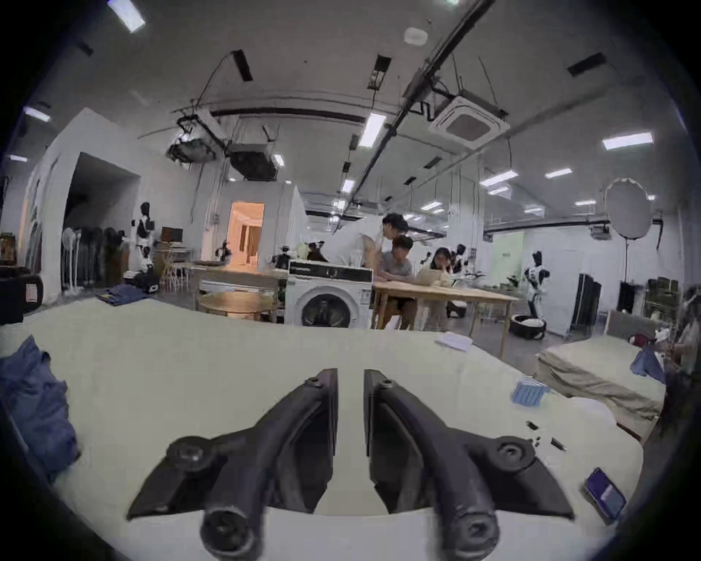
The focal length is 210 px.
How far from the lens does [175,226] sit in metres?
4.22

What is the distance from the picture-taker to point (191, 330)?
616 mm

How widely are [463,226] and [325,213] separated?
529.6 centimetres

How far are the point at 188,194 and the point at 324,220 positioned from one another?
5.21 metres

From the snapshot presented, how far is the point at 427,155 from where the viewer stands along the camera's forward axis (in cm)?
631.1

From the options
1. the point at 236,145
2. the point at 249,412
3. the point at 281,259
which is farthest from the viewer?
the point at 236,145

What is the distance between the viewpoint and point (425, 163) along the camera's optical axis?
693.1 centimetres

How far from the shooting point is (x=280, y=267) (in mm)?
2700

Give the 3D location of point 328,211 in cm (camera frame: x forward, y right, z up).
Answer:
(820.0, -89.2, 283.5)

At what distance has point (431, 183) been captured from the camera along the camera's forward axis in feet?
23.69

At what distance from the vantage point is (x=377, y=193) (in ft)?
28.39

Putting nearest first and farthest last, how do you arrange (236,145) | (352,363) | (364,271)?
1. (352,363)
2. (364,271)
3. (236,145)

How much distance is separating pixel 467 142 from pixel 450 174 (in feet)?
13.22

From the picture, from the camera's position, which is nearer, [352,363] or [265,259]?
[352,363]

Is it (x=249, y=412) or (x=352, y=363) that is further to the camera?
(x=352, y=363)

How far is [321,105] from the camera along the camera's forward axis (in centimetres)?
339.4

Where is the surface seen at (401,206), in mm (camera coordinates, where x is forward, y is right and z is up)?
(8764, 2267, 3307)

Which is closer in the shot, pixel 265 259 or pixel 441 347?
pixel 441 347

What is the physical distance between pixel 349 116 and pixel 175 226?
5148 millimetres

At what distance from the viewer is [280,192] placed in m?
5.80

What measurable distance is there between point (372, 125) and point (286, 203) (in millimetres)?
3696

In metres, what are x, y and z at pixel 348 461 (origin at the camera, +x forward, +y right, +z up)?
(0.250, -0.003, -0.288)

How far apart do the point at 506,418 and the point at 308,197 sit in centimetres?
878.6
